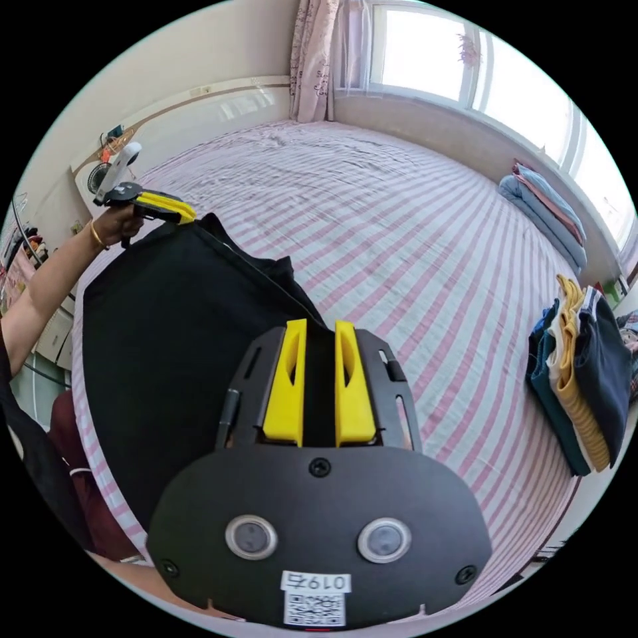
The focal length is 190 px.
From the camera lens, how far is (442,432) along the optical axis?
6.56 inches

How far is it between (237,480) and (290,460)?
0.02 meters

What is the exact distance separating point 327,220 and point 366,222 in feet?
0.26

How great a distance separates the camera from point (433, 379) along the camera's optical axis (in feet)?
0.65

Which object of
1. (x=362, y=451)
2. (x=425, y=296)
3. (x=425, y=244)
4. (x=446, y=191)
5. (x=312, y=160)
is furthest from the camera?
(x=312, y=160)

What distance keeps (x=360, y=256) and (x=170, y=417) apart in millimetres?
363

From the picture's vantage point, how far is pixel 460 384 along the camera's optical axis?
192 mm

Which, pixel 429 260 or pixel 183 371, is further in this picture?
pixel 429 260

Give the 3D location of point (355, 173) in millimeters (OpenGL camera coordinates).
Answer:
(109, 474, -473)

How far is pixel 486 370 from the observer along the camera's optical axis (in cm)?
19.7

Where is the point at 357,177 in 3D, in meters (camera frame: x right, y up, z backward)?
(0.111, 0.435, -0.454)

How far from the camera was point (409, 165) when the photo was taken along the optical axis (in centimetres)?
55.6

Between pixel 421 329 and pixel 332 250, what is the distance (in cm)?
18.9

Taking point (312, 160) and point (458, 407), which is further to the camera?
point (312, 160)

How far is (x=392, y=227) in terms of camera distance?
0.34 meters

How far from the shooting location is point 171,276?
27.2 centimetres

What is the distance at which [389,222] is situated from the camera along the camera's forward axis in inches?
13.55

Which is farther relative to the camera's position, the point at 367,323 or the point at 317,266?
the point at 317,266

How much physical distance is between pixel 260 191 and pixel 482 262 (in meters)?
0.59

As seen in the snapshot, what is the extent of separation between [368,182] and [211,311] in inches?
20.67

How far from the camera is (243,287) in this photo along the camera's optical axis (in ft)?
0.83

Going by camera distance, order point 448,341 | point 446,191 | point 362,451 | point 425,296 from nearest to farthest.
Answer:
point 362,451 → point 448,341 → point 425,296 → point 446,191

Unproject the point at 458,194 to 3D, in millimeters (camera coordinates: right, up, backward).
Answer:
(491, 459, -461)
